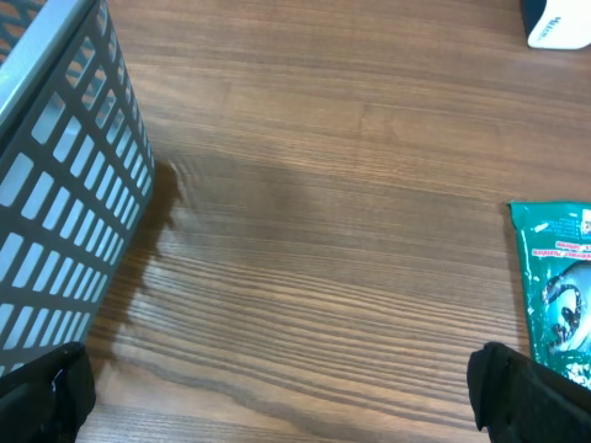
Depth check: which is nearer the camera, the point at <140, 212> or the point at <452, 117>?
The point at <140, 212>.
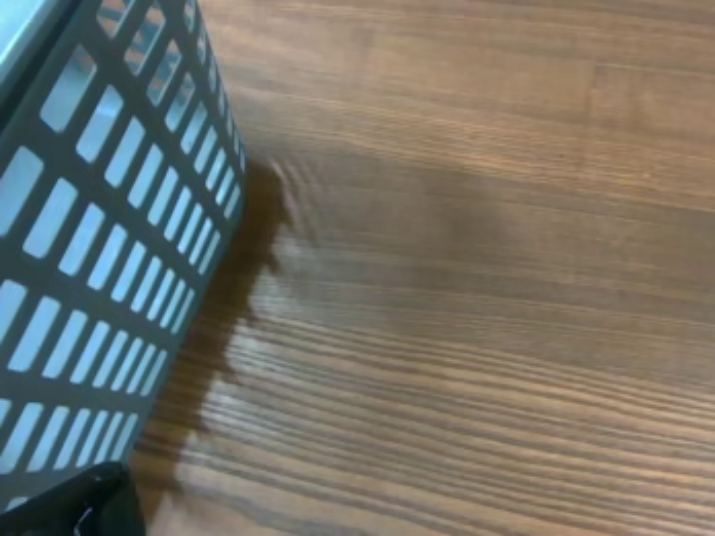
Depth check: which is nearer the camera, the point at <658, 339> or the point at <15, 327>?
The point at <15, 327>.
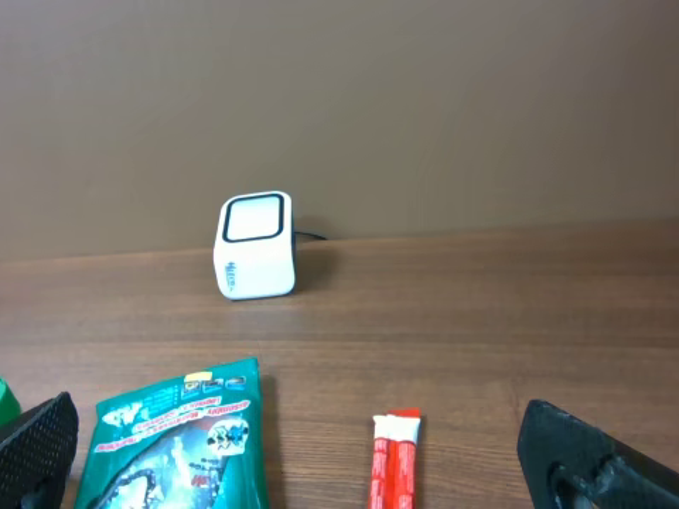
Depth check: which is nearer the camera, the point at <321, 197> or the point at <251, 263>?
The point at <251, 263>.
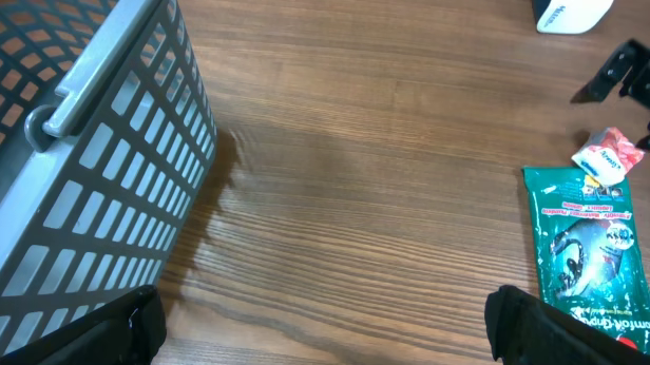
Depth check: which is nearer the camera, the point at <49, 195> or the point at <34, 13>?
The point at <49, 195>.
